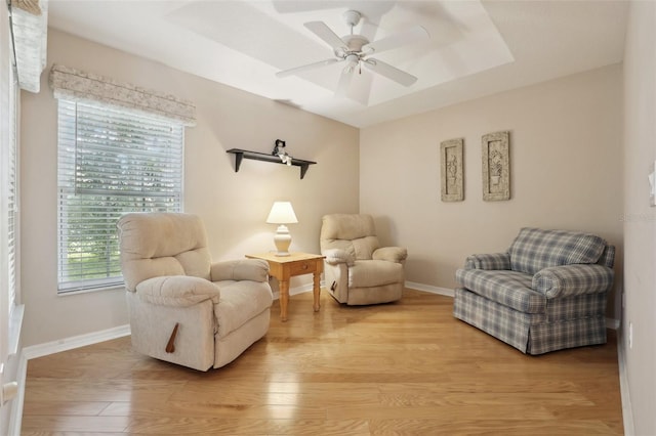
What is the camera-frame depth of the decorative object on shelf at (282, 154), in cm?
379.7
